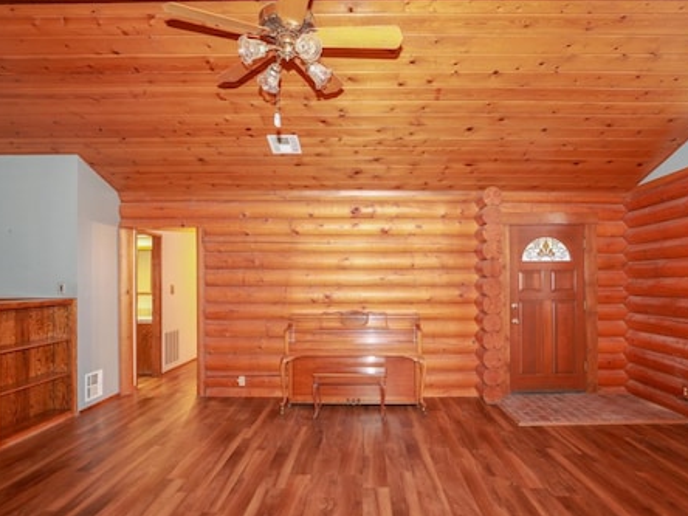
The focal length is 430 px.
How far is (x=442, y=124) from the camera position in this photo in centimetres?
471

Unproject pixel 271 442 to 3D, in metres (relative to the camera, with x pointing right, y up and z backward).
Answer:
(-0.70, -1.84, -4.22)

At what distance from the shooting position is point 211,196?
6.18m

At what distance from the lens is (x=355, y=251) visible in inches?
238

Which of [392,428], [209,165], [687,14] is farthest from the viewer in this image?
[209,165]

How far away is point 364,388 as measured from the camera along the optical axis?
5.33 meters

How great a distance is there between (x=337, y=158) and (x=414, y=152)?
94 cm

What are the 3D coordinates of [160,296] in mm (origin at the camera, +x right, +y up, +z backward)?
(-3019, -662, -7286)

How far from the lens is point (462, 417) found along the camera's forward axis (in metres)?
4.89

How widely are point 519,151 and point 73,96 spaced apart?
4.77 m

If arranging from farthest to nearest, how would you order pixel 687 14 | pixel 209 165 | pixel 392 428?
pixel 209 165
pixel 392 428
pixel 687 14

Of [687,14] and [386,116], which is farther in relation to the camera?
[386,116]

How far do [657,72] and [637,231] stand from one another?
240cm

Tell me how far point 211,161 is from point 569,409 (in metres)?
5.29

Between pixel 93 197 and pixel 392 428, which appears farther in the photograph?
pixel 93 197

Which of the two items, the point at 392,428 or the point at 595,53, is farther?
the point at 392,428

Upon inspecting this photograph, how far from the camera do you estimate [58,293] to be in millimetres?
5335

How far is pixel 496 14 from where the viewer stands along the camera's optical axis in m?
3.50

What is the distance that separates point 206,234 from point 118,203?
4.28 feet

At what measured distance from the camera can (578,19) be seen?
11.5ft

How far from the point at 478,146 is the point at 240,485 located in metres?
4.22

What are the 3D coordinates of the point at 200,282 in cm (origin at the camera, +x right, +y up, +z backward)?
(-197, -36, -610)

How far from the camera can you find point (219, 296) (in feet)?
20.0
